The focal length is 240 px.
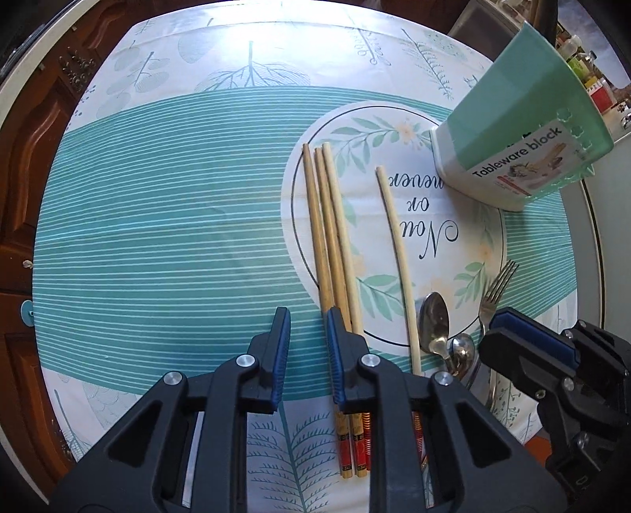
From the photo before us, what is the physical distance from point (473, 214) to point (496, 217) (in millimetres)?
35

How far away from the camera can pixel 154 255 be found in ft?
0.41

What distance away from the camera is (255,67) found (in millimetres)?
162

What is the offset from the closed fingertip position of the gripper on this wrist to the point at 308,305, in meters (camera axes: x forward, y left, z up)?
(0.004, 0.001, 0.004)

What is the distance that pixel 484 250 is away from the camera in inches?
6.33

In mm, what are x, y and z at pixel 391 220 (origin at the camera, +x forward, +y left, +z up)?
(149, -52, 19)

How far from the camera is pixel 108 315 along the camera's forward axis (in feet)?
0.37

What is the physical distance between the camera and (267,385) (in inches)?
2.67

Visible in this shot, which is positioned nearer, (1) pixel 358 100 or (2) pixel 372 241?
(2) pixel 372 241

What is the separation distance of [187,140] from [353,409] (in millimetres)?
180

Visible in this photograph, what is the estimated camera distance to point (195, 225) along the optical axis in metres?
0.13

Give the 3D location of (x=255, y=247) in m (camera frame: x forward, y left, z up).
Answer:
(0.136, 0.031, 0.002)

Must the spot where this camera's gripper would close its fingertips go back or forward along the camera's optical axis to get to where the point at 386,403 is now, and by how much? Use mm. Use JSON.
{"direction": "back", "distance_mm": 77}

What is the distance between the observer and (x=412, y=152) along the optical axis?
0.17 metres

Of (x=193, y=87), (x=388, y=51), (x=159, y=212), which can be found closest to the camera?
(x=159, y=212)

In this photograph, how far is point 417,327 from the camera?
0.14 metres

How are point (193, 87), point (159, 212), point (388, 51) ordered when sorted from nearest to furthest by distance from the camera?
point (159, 212), point (193, 87), point (388, 51)

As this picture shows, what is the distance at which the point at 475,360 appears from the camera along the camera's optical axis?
141 mm

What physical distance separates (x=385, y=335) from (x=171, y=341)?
0.13 metres

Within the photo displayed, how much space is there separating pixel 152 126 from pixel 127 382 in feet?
0.61

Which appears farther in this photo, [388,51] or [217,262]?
[388,51]

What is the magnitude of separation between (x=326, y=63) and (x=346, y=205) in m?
0.15

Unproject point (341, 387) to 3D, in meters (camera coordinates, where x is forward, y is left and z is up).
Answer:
(0.065, -0.009, -0.042)

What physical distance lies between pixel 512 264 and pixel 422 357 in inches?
4.55

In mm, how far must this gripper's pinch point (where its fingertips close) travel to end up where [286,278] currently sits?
24

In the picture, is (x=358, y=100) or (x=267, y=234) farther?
(x=358, y=100)

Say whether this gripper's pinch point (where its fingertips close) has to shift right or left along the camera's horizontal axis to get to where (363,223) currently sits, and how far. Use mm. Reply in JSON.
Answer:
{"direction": "right", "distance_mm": 33}
